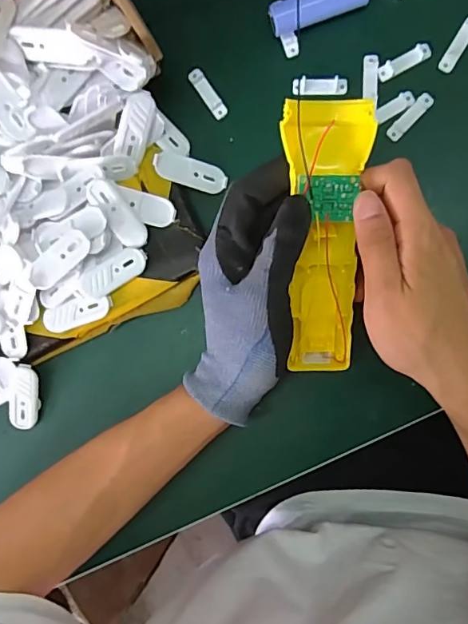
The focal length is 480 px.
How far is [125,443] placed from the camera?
0.302 metres

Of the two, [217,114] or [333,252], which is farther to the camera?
[217,114]

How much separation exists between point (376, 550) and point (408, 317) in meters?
0.234

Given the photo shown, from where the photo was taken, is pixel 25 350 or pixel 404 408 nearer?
pixel 404 408

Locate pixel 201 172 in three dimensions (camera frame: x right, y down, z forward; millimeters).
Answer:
(-21, -95, 342)

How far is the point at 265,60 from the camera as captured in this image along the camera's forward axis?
34.3cm

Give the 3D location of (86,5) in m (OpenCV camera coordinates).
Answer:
(-0.085, -0.179, 0.306)

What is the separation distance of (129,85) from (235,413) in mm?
212

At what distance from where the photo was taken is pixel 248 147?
1.132 ft

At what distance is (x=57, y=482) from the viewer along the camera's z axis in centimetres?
30.5

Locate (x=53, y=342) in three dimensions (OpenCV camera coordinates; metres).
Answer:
(-0.129, 0.023, 0.356)

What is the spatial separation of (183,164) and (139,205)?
0.041 metres

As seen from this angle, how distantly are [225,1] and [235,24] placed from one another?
0.051 feet

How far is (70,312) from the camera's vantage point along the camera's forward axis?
0.344 meters

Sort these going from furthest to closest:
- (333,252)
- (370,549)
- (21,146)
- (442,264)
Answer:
(370,549)
(21,146)
(333,252)
(442,264)

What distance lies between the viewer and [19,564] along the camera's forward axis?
0.299m

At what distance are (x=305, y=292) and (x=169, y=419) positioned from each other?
0.389ft

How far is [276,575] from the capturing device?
36.3cm

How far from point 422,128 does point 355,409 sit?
0.200 meters

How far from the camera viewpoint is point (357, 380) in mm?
329

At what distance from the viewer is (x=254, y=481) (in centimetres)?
35.0

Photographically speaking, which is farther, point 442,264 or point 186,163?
point 186,163

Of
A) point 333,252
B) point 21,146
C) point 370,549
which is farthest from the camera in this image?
point 370,549
